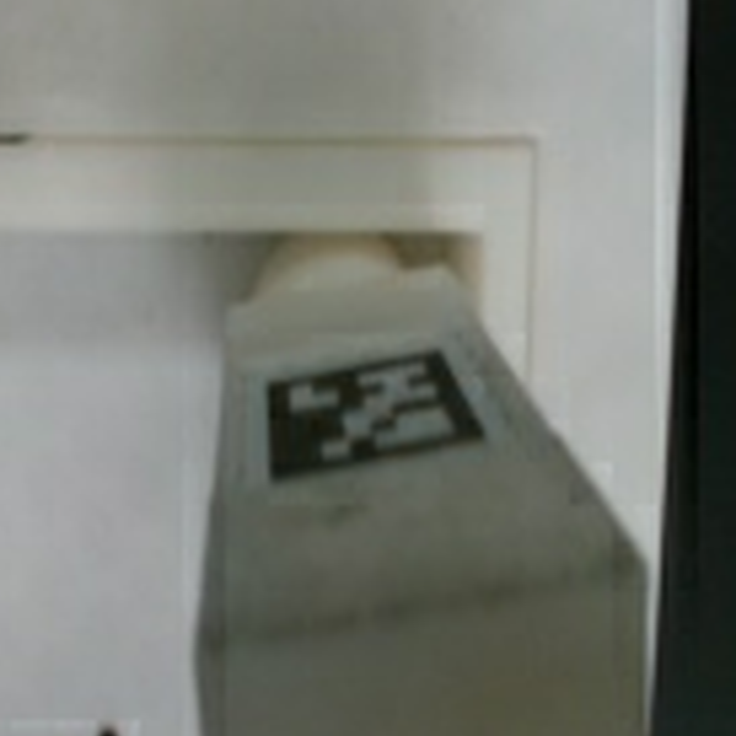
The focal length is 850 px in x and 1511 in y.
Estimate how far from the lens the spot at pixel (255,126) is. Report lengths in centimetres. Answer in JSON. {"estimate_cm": 11.2}
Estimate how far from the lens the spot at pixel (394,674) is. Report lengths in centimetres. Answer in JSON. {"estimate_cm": 6.2}
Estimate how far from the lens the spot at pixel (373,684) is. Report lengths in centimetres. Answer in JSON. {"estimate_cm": 6.2}
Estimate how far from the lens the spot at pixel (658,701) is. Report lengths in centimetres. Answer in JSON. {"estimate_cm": 16.2}
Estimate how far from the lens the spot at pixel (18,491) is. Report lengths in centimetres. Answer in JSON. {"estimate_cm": 14.1}
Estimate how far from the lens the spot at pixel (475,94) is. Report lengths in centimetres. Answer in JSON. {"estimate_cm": 11.5}
